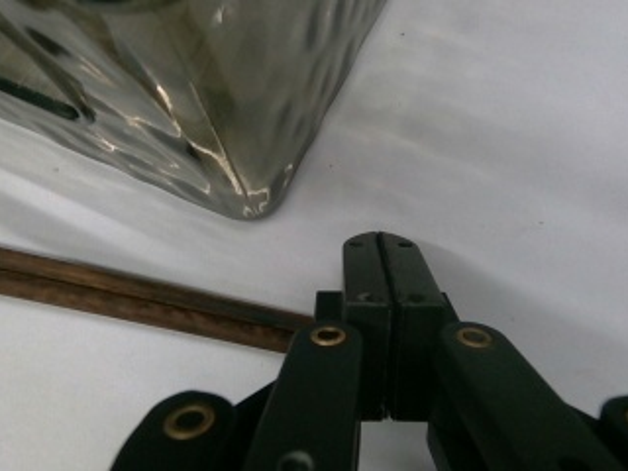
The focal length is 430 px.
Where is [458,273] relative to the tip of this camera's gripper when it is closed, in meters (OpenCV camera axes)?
(0.025, 0.004, 0.001)

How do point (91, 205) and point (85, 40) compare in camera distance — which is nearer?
point (85, 40)

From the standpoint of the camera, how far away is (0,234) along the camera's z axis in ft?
0.41

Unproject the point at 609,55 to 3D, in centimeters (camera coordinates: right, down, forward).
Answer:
(9.3, -5.7, 12.9)

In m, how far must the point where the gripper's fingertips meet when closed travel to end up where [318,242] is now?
0.01

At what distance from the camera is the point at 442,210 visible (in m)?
0.12

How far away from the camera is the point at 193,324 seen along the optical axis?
0.11 meters

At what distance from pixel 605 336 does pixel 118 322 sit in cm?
12.5

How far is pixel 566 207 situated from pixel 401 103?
0.06m

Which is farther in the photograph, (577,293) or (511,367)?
(577,293)

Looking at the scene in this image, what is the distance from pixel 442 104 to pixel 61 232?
117 mm

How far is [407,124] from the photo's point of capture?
127mm

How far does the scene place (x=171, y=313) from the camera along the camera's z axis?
11.3 cm

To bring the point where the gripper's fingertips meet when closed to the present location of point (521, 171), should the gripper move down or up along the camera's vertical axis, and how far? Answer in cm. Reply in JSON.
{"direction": "up", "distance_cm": 2.5}

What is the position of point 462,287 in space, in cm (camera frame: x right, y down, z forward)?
(3.9, 1.4, 11.1)

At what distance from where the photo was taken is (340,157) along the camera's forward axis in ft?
0.41

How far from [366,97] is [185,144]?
6.7cm

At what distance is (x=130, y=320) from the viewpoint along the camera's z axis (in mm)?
113

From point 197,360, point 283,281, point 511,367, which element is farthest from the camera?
point 283,281

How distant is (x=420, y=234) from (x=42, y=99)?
0.10 meters

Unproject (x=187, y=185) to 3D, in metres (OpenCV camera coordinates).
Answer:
(-0.032, -0.013, 0.109)

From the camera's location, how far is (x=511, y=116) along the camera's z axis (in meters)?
0.13

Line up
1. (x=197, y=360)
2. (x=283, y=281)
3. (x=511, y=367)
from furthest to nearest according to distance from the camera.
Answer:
1. (x=283, y=281)
2. (x=197, y=360)
3. (x=511, y=367)

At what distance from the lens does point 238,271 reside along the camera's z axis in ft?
0.38

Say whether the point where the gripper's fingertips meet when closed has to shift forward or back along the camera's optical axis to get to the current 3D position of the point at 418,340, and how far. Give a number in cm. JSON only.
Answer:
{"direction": "back", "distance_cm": 4.0}

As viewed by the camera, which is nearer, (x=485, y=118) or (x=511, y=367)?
(x=511, y=367)

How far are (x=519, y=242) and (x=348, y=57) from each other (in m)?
0.07
